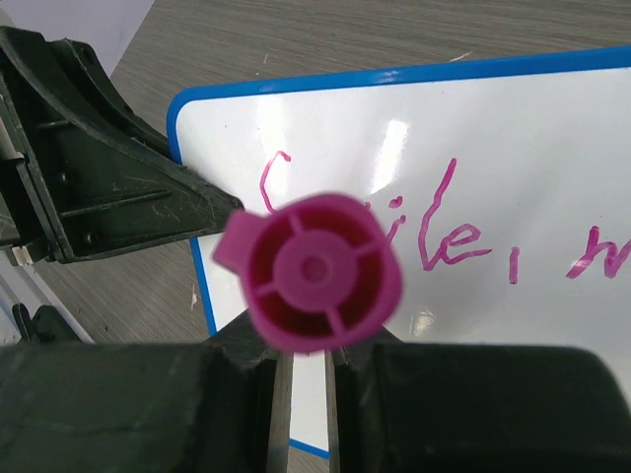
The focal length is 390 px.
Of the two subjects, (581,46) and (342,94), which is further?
(581,46)

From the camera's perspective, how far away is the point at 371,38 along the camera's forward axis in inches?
13.14

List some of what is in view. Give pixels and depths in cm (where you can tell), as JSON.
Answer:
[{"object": "magenta marker", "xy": [315, 271]}, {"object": "whiteboard", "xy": [552, 325], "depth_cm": 14.3}]

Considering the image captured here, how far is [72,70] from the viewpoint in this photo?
0.602ft

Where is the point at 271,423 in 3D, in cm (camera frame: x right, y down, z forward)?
(-0.7, 3.0, 6.1)

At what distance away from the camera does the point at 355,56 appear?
0.34 meters

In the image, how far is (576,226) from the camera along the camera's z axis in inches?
5.05

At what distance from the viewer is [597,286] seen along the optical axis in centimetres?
13.2

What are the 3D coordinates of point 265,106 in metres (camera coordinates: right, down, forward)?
(-0.021, -0.054, 0.162)

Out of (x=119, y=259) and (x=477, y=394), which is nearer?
(x=477, y=394)

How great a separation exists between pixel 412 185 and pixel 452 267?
0.118 feet

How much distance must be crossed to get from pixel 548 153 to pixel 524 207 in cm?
2.0

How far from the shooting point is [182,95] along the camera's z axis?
0.18m

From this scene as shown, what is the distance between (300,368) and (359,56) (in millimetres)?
263

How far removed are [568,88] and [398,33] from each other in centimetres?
24.2

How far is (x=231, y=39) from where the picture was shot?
0.41m

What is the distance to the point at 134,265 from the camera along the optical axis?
0.39 m

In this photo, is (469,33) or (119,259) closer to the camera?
(469,33)
